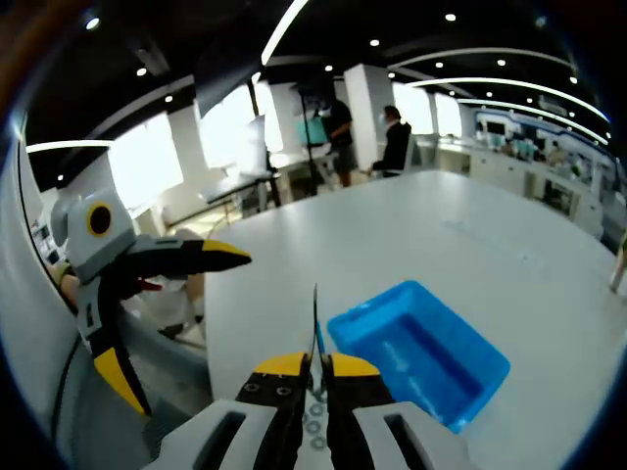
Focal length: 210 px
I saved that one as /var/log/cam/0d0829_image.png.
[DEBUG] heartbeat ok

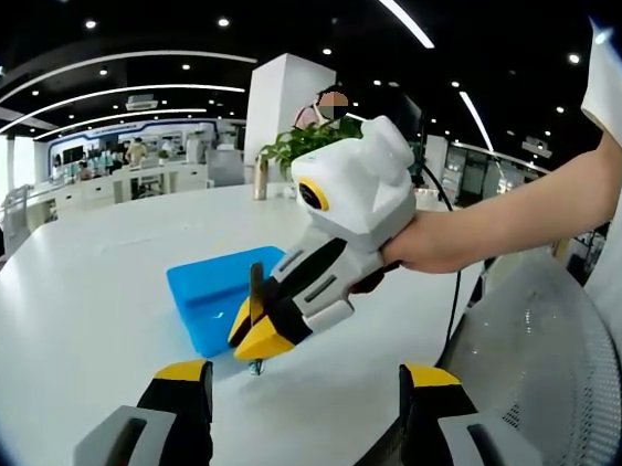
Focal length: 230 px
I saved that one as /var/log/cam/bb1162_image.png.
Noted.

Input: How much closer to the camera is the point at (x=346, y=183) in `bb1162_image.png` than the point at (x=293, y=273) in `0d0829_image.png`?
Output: 0.250 m
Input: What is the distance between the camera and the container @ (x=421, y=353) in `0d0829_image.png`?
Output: 0.201 m
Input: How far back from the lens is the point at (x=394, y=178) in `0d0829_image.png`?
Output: 0.871 m
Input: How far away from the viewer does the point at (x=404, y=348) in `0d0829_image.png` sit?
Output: 0.215 m
